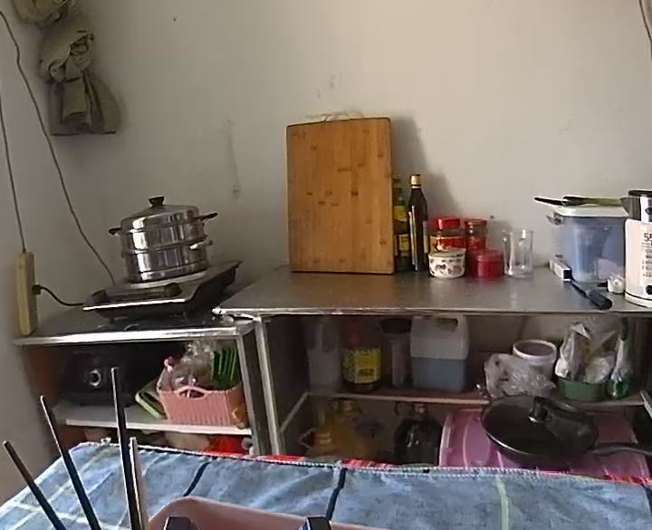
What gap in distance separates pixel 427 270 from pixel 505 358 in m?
0.319

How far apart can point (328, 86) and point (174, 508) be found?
4.750 feet

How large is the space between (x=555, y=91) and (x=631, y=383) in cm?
81.5

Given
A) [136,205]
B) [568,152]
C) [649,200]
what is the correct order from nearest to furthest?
[649,200]
[568,152]
[136,205]

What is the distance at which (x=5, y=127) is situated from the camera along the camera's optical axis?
140.2 cm

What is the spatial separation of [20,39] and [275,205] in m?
0.967

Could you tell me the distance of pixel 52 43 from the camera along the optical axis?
1.560 m

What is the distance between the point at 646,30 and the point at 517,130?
536mm

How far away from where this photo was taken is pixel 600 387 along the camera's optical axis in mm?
1352

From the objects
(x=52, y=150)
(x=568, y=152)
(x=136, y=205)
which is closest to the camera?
(x=568, y=152)

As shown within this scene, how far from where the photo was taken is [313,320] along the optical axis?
60.73 inches

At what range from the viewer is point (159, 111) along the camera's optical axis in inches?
66.83

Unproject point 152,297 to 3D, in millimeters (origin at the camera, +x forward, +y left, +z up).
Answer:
(1329, 424, -73)

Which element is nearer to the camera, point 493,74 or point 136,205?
point 493,74

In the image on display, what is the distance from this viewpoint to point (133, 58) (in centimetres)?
167.5

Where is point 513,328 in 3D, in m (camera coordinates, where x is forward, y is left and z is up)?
(1.541, -0.543, -0.160)

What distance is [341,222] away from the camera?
156.9 centimetres

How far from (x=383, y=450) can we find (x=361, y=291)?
562mm

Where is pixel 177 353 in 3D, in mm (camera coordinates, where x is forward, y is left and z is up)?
(1475, 404, -238)

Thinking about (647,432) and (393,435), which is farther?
(393,435)

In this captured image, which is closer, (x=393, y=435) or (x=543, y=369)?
(x=543, y=369)

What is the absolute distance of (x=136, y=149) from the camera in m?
1.732

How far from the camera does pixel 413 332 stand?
1504 mm
